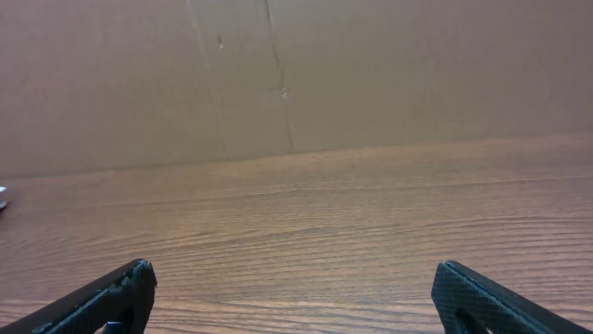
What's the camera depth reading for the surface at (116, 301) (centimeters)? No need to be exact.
8cm.
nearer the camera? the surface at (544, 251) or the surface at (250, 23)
The surface at (544, 251).
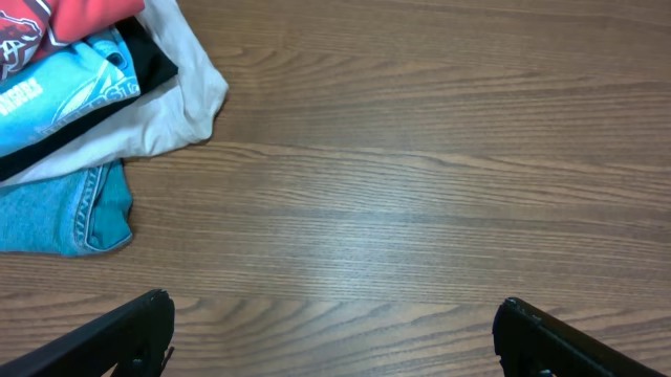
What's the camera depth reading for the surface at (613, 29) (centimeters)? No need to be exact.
46cm.
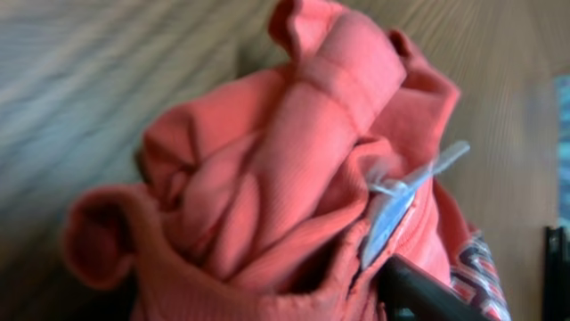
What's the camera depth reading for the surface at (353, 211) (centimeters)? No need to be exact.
8cm.
